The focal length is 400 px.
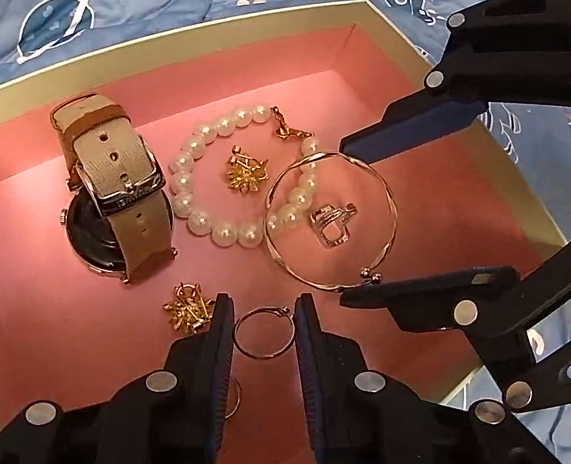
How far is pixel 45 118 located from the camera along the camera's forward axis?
121mm

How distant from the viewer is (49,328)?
0.386 feet

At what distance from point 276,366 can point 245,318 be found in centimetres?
2.1

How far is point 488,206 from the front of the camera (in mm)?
161

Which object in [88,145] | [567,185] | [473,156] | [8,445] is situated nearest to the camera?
[8,445]

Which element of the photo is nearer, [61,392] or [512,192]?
[61,392]

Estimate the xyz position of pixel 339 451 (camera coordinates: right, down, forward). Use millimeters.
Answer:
(11, 43, 70)

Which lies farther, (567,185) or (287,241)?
(567,185)

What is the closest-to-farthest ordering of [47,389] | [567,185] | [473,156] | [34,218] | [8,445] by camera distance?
[8,445] < [47,389] < [34,218] < [473,156] < [567,185]

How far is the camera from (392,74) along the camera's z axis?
0.575 ft

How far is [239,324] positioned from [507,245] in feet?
0.396

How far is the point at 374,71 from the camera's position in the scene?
183 millimetres

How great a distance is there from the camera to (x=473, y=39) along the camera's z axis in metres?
0.120

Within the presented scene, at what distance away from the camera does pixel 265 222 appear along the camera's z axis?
15.5cm

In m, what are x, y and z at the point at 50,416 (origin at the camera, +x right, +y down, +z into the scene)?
(-0.045, 0.038, 0.063)

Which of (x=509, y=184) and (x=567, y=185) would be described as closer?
(x=509, y=184)

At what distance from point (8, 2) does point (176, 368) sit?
18.6 centimetres

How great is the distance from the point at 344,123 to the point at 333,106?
0.038ft

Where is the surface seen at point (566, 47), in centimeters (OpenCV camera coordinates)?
(9.0, -5.5, 9.2)

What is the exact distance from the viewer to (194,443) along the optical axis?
0.068 m

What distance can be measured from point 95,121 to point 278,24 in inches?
3.80

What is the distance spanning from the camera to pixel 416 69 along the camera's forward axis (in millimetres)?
162

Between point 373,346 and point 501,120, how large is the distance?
0.178 metres
